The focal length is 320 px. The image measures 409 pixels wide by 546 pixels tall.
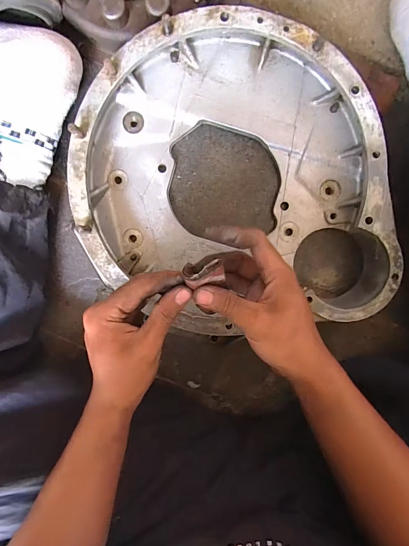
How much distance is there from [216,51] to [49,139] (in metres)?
0.23

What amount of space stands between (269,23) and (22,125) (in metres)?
0.29

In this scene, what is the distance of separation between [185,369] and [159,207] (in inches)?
9.27

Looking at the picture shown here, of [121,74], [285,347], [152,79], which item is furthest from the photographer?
[152,79]

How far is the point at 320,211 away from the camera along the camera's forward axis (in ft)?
1.39

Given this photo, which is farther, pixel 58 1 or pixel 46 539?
pixel 58 1

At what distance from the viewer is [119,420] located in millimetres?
286

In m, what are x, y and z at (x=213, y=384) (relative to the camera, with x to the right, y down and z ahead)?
(0.014, 0.164, 0.477)

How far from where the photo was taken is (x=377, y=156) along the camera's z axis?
0.36m

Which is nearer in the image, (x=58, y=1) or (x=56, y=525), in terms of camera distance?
(x=56, y=525)

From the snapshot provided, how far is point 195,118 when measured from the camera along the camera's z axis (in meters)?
0.41

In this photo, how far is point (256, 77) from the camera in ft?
1.29

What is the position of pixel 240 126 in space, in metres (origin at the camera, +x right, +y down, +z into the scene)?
(0.045, -0.182, 0.404)

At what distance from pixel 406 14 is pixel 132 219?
0.38 meters

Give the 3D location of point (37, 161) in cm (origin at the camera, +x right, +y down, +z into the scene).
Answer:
(-19.5, -13.0, 38.0)

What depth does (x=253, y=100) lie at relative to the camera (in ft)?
1.30

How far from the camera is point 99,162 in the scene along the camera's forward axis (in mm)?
414

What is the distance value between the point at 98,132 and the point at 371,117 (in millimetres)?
319

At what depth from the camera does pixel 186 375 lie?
1.565 ft

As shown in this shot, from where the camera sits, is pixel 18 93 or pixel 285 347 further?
pixel 18 93

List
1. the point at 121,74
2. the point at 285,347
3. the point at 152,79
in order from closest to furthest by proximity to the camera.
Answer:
the point at 285,347 < the point at 121,74 < the point at 152,79

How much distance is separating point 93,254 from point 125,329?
13.0cm

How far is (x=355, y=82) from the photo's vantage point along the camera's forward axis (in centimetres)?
34.8
